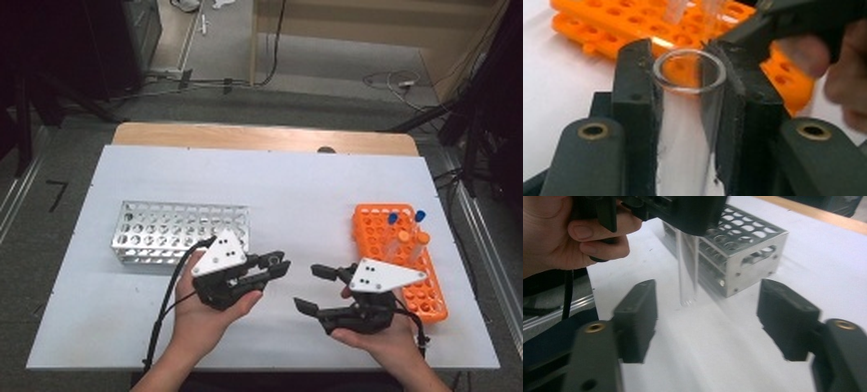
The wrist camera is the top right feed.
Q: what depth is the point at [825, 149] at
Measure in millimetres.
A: That's 69 millimetres.
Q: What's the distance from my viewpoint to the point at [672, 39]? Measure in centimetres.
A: Somewhere near 31.9 centimetres.
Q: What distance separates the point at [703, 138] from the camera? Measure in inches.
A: 3.3 inches.
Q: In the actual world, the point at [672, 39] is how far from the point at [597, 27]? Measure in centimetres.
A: Around 6.8 centimetres, point to point.
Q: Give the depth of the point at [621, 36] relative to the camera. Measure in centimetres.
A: The point at [621, 36] sits about 32.3 centimetres away.
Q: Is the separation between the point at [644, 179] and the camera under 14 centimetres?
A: Yes
